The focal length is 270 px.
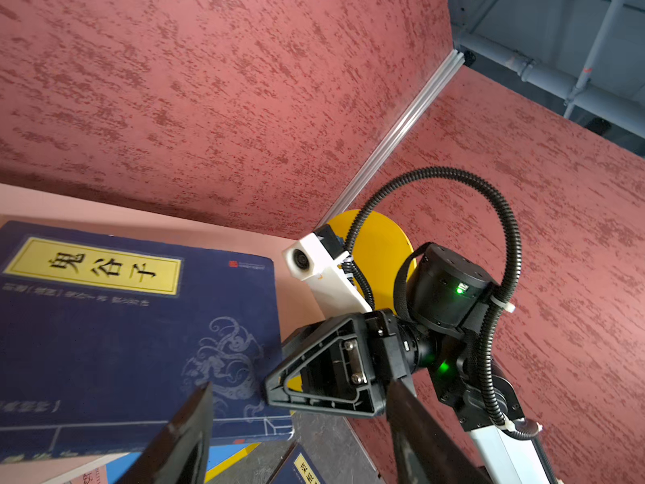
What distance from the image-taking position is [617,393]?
627mm

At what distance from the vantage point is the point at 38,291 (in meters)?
0.14

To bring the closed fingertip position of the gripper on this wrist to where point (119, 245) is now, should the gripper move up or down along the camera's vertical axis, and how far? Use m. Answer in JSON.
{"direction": "up", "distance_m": 0.048}

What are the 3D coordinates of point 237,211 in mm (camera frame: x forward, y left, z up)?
(675, 218, 71)

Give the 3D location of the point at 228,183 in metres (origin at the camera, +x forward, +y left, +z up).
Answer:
(0.594, 0.213, 0.122)

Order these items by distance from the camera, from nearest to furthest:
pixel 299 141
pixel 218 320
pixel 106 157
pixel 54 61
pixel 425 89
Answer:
1. pixel 218 320
2. pixel 54 61
3. pixel 106 157
4. pixel 299 141
5. pixel 425 89

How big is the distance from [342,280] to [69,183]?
45.4cm

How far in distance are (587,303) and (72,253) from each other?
2.975 feet

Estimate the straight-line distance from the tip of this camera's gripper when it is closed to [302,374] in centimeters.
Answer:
12.8

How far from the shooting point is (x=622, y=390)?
0.62m

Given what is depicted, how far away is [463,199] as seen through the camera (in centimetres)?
79.5

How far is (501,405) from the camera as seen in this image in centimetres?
25.3

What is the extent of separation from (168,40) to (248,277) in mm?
345

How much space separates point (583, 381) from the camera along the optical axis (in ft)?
2.15

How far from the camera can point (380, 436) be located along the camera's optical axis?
2.821 feet

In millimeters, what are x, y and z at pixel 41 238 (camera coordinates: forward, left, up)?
(163, 184, 2)

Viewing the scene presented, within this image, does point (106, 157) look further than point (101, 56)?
Yes

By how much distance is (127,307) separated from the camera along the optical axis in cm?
16.4

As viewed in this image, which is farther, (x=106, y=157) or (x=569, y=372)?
(x=569, y=372)

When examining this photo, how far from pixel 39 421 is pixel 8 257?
0.313 feet

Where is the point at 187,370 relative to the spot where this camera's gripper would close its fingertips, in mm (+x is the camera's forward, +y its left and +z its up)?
(65, 73, -22)

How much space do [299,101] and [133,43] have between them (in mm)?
304

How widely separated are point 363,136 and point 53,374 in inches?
31.46

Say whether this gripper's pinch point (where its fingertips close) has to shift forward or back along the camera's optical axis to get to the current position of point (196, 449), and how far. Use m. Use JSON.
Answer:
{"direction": "back", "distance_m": 0.017}

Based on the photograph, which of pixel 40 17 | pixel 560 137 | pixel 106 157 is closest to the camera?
pixel 40 17

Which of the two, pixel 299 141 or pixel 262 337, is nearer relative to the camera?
pixel 262 337

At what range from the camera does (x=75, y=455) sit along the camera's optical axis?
0.361ft
